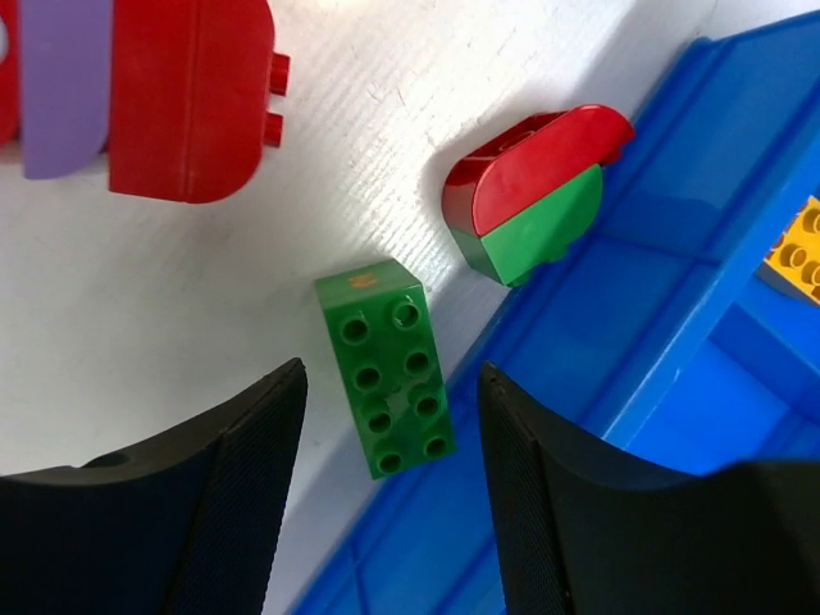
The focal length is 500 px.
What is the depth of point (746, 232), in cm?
12.6
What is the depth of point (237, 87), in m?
0.132
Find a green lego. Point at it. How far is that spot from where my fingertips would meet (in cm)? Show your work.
Where the fingertips would meet: at (389, 371), depth ~ 14.9 cm
Green lego: at (374, 306), depth ~ 15.2 cm
Ahead = object depth - fingertip depth = 15.2 - 14.9 = 0.3 cm
Right of the fingertips ~ -0.4 cm
Down from the fingertips ~ -1.9 cm
Distance = sqrt(ahead**2 + right**2 + down**2) = sqrt(0.3**2 + (-0.4)**2 + (-1.9)**2) = 2.0 cm
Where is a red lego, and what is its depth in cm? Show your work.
Location: (542, 153)
Edges: (444, 213), (617, 113)
Apparent size = sqrt((617 - 444)**2 + (213 - 113)**2) = 200 px
True size ~ 6.5 cm
Depth = focal length * true size / apparent size = 500 * 6.5 / 200 = 16.2 cm
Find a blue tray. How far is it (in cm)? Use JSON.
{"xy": [650, 338], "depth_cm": 13.5}
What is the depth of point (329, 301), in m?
0.154
